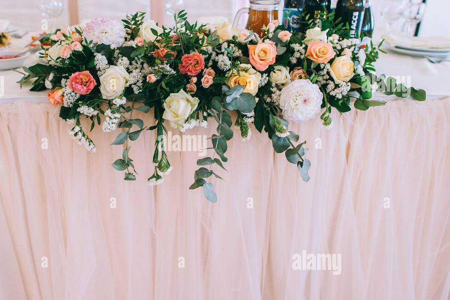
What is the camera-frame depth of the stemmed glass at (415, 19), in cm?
152.4
